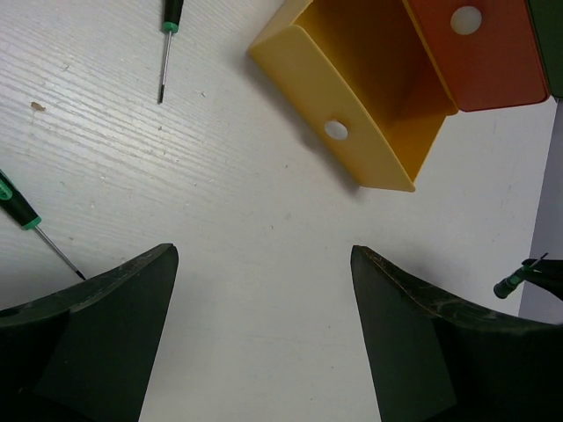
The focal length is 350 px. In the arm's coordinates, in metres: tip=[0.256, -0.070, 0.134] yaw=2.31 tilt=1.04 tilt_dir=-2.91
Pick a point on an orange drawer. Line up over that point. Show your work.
Orange drawer: at (487, 66)
Where the gripper would land: (159, 233)
Offset right in the image: about 0.227 m
Offset up in the image: about 0.134 m
Image right, in the arm's axes = (cos(yaw), sin(yaw)) = (cos(2.31), sin(2.31)) = (-0.674, 0.739)
Image up, in the arm's axes = (-sin(yaw), cos(yaw)) = (-0.739, -0.674)
Move = offset right * image right + offset up * image up = 0.227 * (-0.674, 0.739) + 0.134 * (-0.739, -0.674) = (-0.252, 0.077) m
Goal = tip + move = (0.256, -0.070) + (-0.252, 0.077) = (0.004, 0.007) m
Distance to move = sqrt((-0.252)^2 + 0.077^2) = 0.264 m
Already lined up (within 0.02 m)? 0.264 >= 0.02, so no
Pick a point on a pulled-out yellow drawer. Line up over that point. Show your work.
Pulled-out yellow drawer: at (348, 61)
Where the gripper would land: (159, 233)
Offset right in the image: about 0.186 m
Offset up in the image: about 0.162 m
Image right, in the arm's axes = (cos(yaw), sin(yaw)) = (cos(2.31), sin(2.31)) = (-0.674, 0.739)
Image up, in the arm's axes = (-sin(yaw), cos(yaw)) = (-0.739, -0.674)
Move = offset right * image right + offset up * image up = 0.186 * (-0.674, 0.739) + 0.162 * (-0.739, -0.674) = (-0.245, 0.028) m
Goal = tip + move = (0.256, -0.070) + (-0.245, 0.028) = (0.011, -0.042) m
Distance to move = sqrt((-0.245)^2 + 0.028^2) = 0.247 m
Already lined up (within 0.02 m)? 0.247 >= 0.02, so no
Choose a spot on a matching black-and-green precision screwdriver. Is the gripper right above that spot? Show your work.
Matching black-and-green precision screwdriver: at (14, 204)
Where the gripper would land: (159, 233)
Offset right in the image: about -0.082 m
Offset up in the image: about 0.021 m
Image right, in the arm's axes = (cos(yaw), sin(yaw)) = (cos(2.31), sin(2.31)) = (-0.674, 0.739)
Image up, in the arm's axes = (-sin(yaw), cos(yaw)) = (-0.739, -0.674)
Move = offset right * image right + offset up * image up = -0.082 * (-0.674, 0.739) + 0.021 * (-0.739, -0.674) = (0.040, -0.075) m
Goal = tip + move = (0.256, -0.070) + (0.040, -0.075) = (0.296, -0.145) m
Distance to move = sqrt(0.040^2 + (-0.075)^2) = 0.085 m
Lined up (within 0.02 m)? 0.085 >= 0.02, so no
